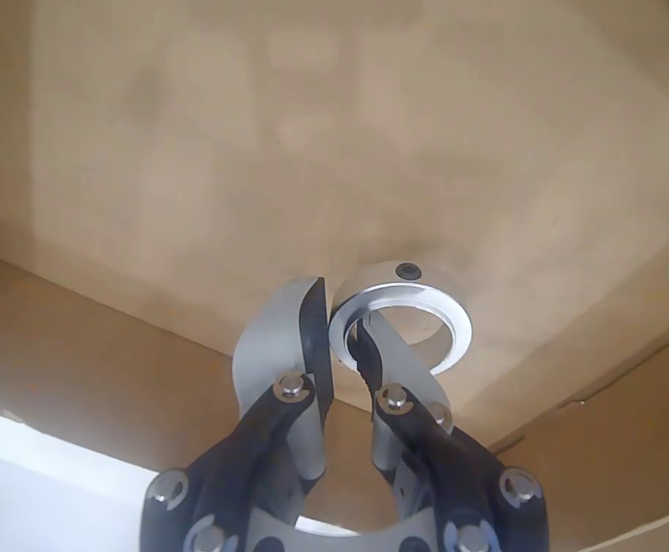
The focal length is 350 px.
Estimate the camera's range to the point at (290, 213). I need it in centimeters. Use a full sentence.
Looking through the camera, the point at (290, 213) is about 14cm away.

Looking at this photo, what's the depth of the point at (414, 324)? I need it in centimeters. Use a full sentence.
Along the camera's viewing axis, the point at (414, 324) is 16cm out.

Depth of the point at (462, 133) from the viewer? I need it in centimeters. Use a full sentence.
The distance between the lens and the point at (462, 133) is 12cm.

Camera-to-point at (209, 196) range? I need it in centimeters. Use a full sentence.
Seen from the camera, the point at (209, 196) lies at a depth of 14cm.

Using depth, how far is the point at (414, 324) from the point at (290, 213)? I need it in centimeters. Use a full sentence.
The vector from the point at (414, 324) to the point at (290, 213) has a length of 7cm.

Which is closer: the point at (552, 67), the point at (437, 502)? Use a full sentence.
The point at (552, 67) and the point at (437, 502) differ in depth, and the closer of them is the point at (437, 502).

